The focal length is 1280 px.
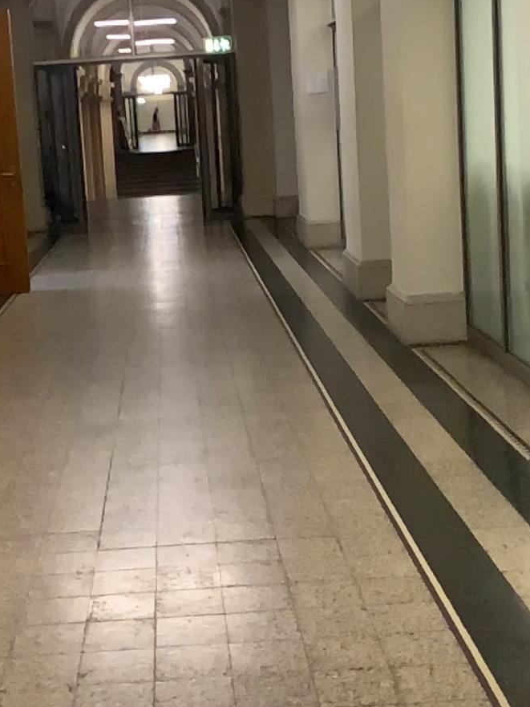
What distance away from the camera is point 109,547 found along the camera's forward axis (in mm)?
4288

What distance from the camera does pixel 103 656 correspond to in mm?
3460

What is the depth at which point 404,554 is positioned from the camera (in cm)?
413

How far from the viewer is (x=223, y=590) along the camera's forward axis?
3900mm

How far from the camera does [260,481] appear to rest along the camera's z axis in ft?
16.2
